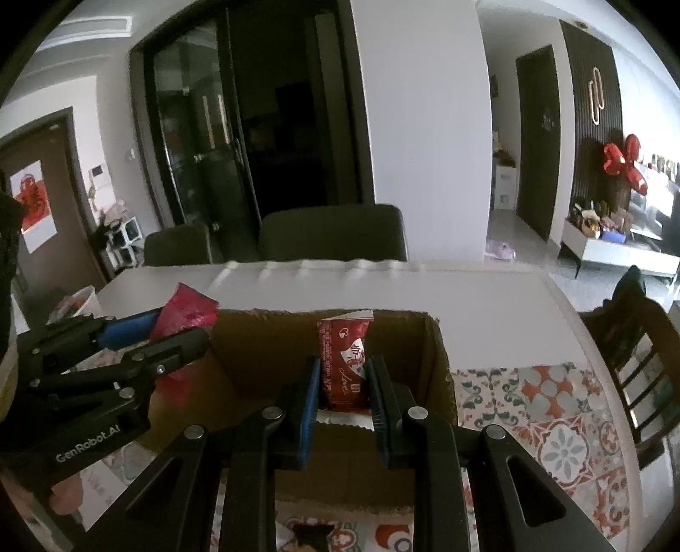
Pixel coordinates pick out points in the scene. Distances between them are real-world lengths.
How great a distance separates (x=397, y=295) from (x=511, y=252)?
143.1 cm

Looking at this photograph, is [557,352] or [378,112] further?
[378,112]

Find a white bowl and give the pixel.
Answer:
[84, 293]

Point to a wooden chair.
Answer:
(638, 352)

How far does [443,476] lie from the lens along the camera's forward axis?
0.05 meters

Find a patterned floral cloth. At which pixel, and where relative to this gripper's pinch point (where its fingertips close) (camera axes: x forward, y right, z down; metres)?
(552, 420), offset (0.089, 0.257, 0.122)

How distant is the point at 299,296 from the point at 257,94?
132.9cm

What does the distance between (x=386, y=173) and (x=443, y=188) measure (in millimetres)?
288

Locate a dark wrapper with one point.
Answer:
[310, 530]

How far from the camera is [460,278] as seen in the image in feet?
1.59

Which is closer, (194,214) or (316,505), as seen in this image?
(316,505)

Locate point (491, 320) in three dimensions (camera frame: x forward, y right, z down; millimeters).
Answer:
(380, 241, 47)

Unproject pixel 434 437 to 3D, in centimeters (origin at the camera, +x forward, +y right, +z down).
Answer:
(6.4, 2.6, 4.2)

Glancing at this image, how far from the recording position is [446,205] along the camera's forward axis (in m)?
1.18

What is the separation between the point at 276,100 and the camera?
113.4 centimetres

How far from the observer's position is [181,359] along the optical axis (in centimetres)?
11.1

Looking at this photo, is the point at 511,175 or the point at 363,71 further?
the point at 511,175

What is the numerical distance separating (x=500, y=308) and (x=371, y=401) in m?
0.40

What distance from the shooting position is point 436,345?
0.18m

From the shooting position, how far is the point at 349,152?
1.24 meters

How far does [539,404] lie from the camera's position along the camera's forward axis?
0.796 ft
